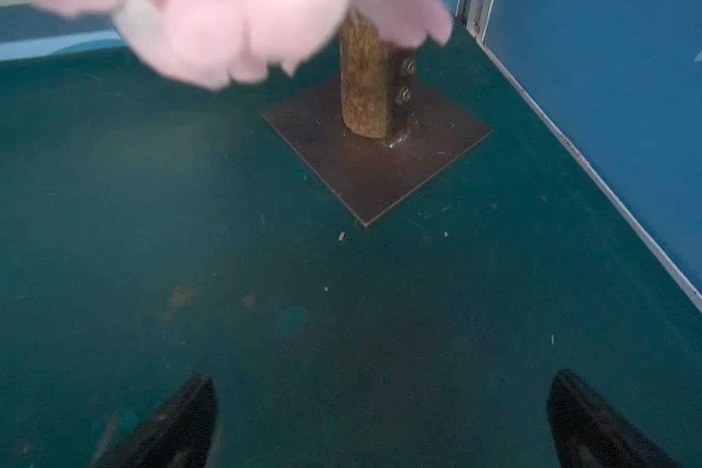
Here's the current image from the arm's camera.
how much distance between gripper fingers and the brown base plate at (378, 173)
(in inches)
7.7 inches.
